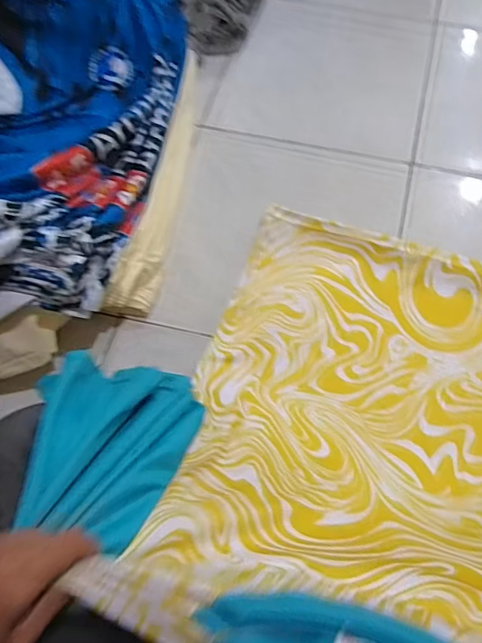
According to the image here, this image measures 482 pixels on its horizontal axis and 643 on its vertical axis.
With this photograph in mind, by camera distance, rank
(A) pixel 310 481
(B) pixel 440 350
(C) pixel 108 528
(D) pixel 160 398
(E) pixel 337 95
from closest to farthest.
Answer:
1. (C) pixel 108 528
2. (D) pixel 160 398
3. (A) pixel 310 481
4. (B) pixel 440 350
5. (E) pixel 337 95

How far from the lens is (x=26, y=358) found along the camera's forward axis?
70.4cm

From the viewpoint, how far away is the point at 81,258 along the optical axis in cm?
62.4

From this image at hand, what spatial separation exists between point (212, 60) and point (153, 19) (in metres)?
0.257

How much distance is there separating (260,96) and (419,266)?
46.1cm

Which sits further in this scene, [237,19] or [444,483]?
[237,19]

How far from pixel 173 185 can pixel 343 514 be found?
562 millimetres

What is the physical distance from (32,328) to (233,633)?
459 millimetres

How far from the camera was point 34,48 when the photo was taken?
2.371 feet

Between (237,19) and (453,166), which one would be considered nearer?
(453,166)

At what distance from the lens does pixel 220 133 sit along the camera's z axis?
894 millimetres

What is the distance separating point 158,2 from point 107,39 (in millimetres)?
93

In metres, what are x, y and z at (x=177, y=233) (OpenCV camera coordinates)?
(-0.095, -0.147, 0.829)

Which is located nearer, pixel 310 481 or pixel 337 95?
pixel 310 481

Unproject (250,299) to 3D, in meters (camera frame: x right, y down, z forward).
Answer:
(0.020, -0.037, 0.768)

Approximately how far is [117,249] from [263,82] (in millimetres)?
504

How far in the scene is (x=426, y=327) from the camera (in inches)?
28.74

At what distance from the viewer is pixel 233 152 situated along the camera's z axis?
0.883m

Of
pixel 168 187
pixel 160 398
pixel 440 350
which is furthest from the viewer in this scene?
pixel 168 187

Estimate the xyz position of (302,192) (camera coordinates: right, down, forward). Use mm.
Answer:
(113, -231, 867)

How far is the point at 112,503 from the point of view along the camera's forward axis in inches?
18.94

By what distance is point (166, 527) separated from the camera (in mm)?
491

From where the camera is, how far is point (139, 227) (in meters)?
0.762
